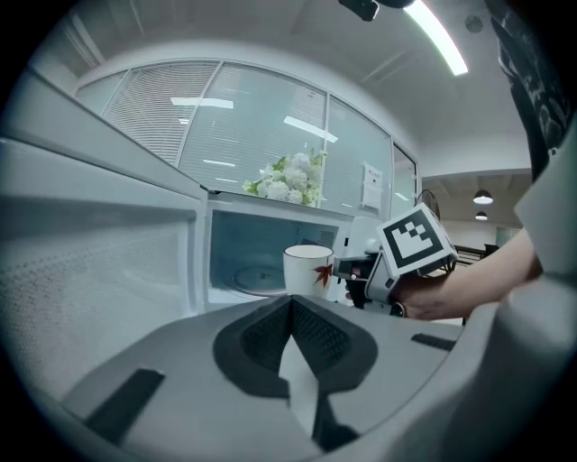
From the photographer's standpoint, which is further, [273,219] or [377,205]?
[377,205]

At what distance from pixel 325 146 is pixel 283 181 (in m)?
1.062

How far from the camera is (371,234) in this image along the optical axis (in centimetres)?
31.9

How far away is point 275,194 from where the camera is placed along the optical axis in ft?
0.858

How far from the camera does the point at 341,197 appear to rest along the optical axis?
1164 millimetres

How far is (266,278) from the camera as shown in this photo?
0.376 metres

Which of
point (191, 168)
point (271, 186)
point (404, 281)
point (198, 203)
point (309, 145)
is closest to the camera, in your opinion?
point (404, 281)

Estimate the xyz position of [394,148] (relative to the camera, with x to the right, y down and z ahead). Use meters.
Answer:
(1.519, -1.184, 1.504)

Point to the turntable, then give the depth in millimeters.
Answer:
(248, 275), 369 millimeters

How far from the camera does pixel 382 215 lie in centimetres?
141.2

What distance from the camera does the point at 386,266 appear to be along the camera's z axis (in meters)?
0.129

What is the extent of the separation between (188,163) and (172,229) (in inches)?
36.80

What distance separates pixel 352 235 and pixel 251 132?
3.292ft

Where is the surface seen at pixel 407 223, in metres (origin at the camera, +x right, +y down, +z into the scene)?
(0.129, -0.007, 0.122)

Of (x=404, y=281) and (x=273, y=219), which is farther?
(x=273, y=219)

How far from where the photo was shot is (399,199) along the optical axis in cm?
160.7

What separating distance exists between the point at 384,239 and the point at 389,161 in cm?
194.3

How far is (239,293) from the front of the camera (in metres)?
0.280
